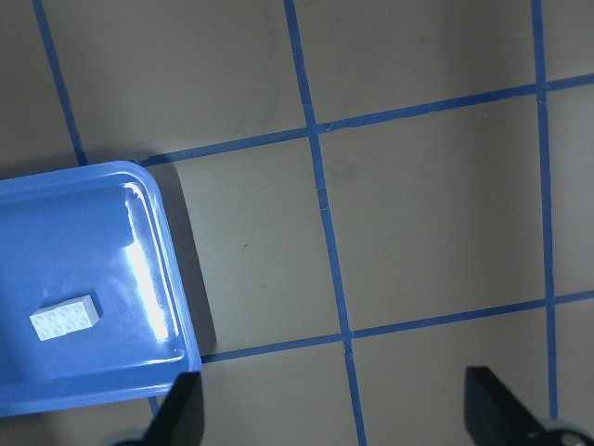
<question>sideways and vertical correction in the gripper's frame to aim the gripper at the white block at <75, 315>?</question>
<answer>left by 26 cm and down by 8 cm</answer>
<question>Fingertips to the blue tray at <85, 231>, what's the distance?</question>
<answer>approximately 40 cm</answer>
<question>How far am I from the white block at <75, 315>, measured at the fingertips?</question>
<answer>approximately 41 cm</answer>
